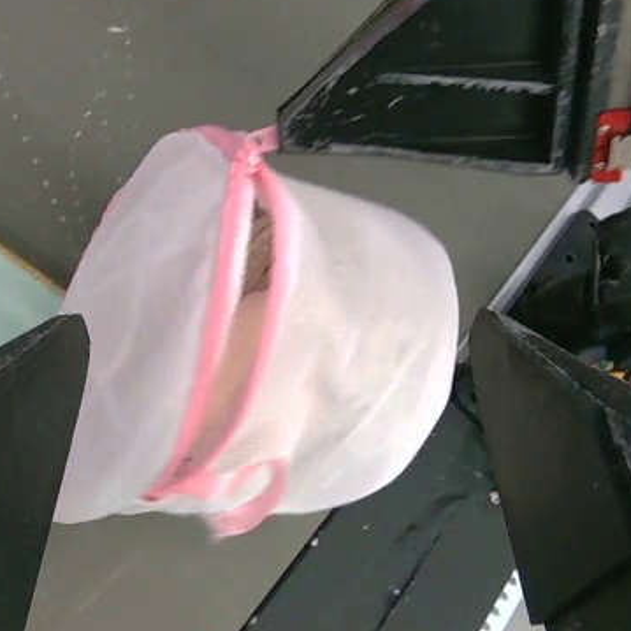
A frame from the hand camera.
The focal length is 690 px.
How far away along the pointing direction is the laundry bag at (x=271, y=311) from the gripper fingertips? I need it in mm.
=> 42
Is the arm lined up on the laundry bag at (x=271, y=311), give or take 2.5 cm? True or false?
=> False
